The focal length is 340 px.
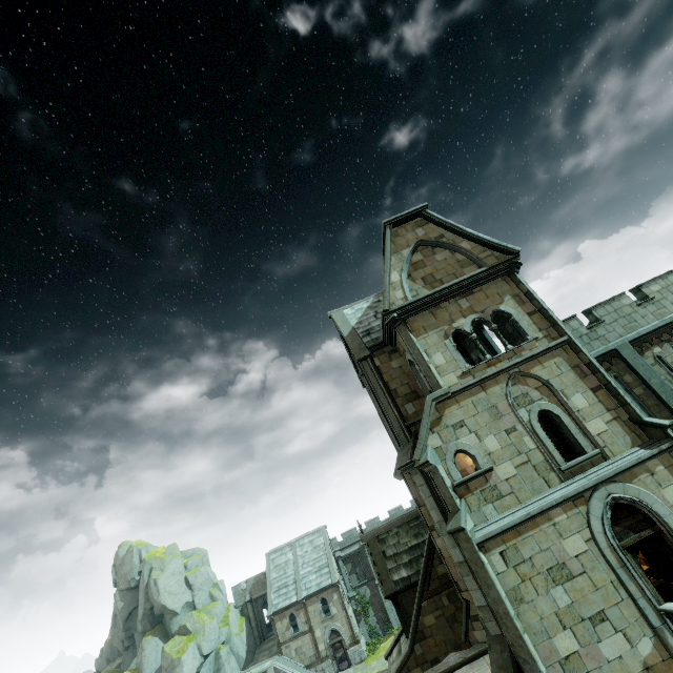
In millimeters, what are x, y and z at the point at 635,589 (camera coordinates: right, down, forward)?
(8592, 7263, 9664)

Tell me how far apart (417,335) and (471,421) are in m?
3.99

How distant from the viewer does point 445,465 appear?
39.4 feet

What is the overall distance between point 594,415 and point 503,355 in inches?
142

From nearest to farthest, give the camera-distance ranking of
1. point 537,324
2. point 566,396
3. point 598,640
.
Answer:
1. point 598,640
2. point 566,396
3. point 537,324

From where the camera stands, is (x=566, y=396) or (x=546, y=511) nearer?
(x=546, y=511)

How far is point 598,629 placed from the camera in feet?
31.0

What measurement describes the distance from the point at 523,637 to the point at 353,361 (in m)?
13.5

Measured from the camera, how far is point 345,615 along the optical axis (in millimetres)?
37969

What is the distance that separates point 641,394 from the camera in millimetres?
14500

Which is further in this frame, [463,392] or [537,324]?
[537,324]

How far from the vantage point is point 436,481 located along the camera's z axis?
38.9 ft

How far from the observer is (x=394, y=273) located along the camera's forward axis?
1556 cm

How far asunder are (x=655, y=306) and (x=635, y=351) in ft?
9.33

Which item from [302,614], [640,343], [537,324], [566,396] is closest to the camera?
[566,396]

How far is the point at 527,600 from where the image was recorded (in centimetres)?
991

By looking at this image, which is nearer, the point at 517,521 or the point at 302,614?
the point at 517,521

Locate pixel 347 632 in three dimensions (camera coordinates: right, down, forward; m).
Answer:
(1.22, 32.80, 37.28)

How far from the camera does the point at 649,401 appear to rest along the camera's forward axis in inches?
565

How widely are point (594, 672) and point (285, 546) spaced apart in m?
43.1

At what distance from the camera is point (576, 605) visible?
9727mm

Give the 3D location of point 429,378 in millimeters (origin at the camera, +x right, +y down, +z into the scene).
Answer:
(3734, 1666, 13500)

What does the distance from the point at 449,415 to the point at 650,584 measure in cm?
706
